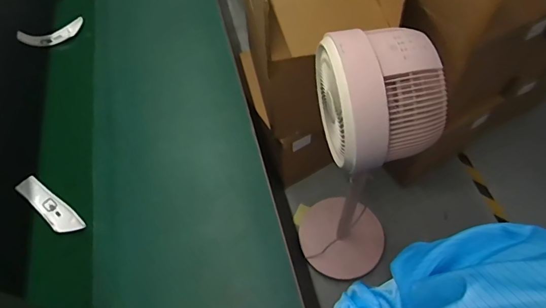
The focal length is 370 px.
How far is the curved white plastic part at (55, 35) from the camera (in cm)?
114.5
